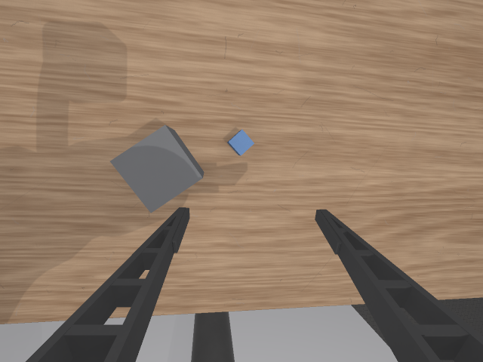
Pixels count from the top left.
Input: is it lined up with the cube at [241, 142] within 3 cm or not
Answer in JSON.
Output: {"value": true}
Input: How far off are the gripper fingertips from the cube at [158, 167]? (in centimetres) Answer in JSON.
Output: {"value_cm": 8.8}
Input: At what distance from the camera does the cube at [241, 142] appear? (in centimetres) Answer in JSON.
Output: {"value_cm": 20.9}
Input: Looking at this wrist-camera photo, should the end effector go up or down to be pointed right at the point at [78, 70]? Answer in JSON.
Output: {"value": "up"}
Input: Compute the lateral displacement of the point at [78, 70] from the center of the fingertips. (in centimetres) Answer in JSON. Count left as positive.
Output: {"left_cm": 14.6}
